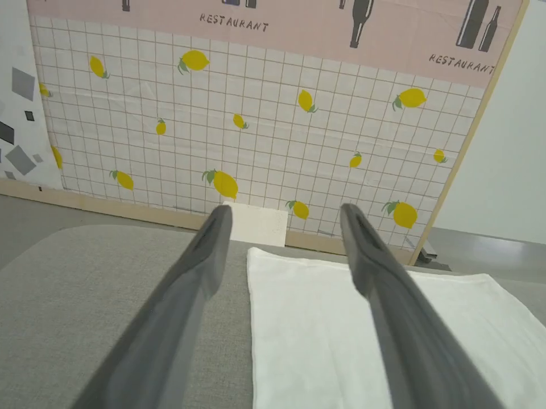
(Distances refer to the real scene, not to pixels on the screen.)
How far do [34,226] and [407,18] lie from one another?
129.8 centimetres

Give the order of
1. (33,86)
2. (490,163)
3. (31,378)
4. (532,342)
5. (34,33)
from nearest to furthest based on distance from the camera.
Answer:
(31,378), (532,342), (34,33), (33,86), (490,163)

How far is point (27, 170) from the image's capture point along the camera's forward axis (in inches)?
38.01

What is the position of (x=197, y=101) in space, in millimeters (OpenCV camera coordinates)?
(-220, -299, 802)

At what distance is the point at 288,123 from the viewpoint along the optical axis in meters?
0.81

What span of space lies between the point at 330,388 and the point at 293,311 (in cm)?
8.5

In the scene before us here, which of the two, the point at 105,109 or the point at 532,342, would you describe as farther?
the point at 105,109

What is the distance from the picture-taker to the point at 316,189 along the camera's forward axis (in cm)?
90.4

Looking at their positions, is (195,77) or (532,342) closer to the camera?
(532,342)

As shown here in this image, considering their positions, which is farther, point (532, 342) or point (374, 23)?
point (374, 23)

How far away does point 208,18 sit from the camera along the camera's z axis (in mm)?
697

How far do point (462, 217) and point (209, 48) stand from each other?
111.5 centimetres

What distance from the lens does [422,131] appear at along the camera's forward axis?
786 mm

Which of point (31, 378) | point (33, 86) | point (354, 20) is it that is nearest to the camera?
point (31, 378)

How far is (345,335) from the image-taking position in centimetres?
29.1

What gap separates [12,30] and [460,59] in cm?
123.7

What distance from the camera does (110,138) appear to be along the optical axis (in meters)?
0.88

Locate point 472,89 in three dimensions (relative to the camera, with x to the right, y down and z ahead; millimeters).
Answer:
(536, -310, 724)

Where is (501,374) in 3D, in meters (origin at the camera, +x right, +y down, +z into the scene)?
(0.229, 0.171, 0.272)

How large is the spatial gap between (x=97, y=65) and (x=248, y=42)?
441mm

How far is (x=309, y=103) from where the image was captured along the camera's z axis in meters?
0.78

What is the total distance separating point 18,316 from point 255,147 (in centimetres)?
68.1

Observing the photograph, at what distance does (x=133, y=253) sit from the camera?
0.37 metres
